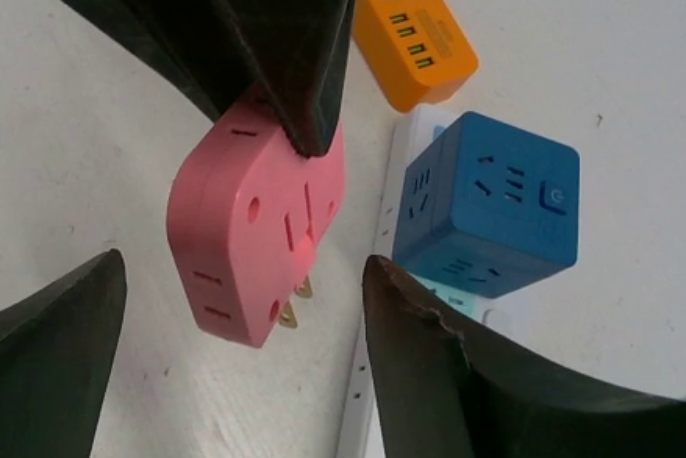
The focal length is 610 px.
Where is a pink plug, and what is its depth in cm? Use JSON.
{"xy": [252, 208], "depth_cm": 13.6}
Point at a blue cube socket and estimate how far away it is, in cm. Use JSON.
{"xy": [488, 227], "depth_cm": 24.8}
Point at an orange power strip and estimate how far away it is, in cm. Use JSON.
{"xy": [414, 47], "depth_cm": 35.3}
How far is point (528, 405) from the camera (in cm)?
6.2
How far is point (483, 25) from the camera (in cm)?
41.5
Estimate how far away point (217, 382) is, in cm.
28.7
